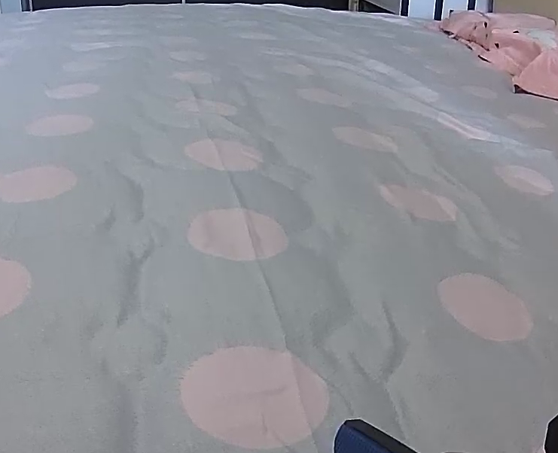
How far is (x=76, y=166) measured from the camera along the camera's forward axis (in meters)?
0.465

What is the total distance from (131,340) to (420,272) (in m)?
0.202

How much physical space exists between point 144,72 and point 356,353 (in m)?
0.589

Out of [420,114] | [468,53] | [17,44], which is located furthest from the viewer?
[468,53]

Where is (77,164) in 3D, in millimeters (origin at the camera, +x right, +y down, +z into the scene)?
(-174, -57, 469)

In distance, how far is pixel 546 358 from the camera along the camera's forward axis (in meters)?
0.314

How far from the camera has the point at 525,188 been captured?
1.778 feet

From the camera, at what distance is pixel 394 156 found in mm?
563

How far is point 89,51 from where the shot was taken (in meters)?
0.872

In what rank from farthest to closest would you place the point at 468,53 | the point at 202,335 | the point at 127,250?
the point at 468,53
the point at 127,250
the point at 202,335

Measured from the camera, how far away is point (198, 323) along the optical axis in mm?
304

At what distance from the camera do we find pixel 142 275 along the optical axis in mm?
335

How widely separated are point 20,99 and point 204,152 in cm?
28.6

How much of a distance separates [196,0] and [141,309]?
88.41 inches

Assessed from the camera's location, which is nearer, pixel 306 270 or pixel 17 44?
pixel 306 270

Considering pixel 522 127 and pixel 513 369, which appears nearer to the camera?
pixel 513 369

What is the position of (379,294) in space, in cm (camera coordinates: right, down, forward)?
(6.4, 4.1, 35.0)

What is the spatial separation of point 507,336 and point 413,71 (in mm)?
698

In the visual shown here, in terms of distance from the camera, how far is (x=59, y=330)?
0.282 meters

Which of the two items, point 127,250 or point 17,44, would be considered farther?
point 17,44

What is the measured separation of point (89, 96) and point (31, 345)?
0.450 meters

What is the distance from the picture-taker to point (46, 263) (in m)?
0.336

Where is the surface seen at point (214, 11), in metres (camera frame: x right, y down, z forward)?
(-0.142, -0.540, 1.333)
